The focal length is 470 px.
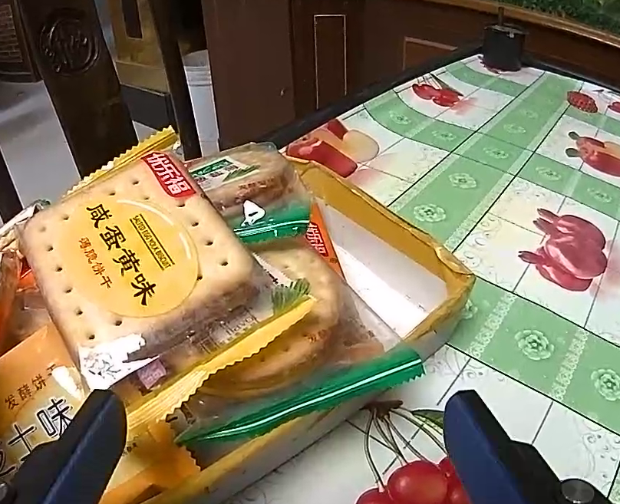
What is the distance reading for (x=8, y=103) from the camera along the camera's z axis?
9.224ft

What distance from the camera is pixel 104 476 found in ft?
0.29

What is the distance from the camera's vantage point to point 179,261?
0.15m

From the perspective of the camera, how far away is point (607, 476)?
164 millimetres

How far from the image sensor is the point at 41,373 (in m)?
0.14

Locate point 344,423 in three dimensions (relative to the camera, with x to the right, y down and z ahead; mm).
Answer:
(16, 74, 196)

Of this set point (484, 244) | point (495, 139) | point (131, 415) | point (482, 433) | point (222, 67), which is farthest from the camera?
point (222, 67)

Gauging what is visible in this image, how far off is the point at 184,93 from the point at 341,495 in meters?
0.73

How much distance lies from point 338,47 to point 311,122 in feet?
3.77

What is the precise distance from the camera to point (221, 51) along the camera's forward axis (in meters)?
1.57

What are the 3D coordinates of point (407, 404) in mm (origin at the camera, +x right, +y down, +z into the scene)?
(45, 68, 203)

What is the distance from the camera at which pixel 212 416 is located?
0.443 feet

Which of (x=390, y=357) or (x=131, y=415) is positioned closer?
(x=131, y=415)

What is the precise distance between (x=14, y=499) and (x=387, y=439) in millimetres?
155

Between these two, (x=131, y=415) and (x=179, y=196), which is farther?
(x=179, y=196)

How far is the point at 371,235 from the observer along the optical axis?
253mm

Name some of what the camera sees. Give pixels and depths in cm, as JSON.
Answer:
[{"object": "wooden chair", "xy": [58, 54], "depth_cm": 54.5}]

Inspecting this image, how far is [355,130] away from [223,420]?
316 millimetres
